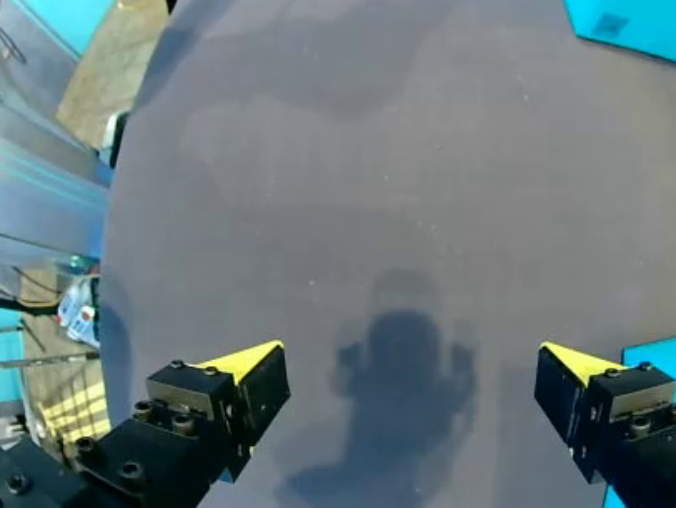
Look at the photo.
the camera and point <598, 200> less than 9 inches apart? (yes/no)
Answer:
no
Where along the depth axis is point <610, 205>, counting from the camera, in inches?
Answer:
approx. 11.6 inches
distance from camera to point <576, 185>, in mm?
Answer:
approx. 305 millimetres
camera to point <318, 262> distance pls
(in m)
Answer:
approx. 0.350 metres
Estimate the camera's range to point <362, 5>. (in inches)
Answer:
approx. 15.1 inches
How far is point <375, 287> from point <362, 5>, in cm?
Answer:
approx. 36.5 centimetres
